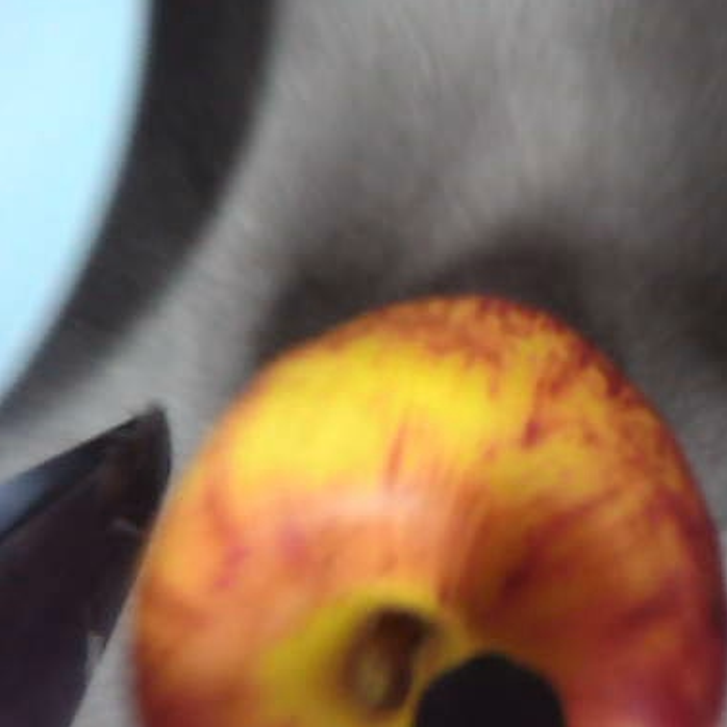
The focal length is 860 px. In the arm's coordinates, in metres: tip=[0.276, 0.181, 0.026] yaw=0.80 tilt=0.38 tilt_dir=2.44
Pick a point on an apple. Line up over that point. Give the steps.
Apple: at (431, 529)
Going straight down, the gripper lands at: (474, 433)
Offset right in the picture ~ -0.004 m
Offset up in the picture ~ -0.001 m
Picture right, in the arm's axes = (cos(yaw), sin(yaw)) = (cos(0.80), sin(0.80)) = (0.697, 0.717)
Picture up, in the arm's axes = (-sin(yaw), cos(yaw)) = (-0.717, 0.697)
Move = offset right * picture right + offset up * picture up = -0.004 * (0.697, 0.717) + (-0.001) * (-0.717, 0.697) = (-0.002, -0.004) m
New position = tip + move = (0.276, 0.181) + (-0.002, -0.004) = (0.274, 0.177) m
Distance to move = sqrt((-0.002)**2 + (-0.004)**2) = 0.004 m
Lined up before the move (within 0.02 m)? 0.004 < 0.02, so yes
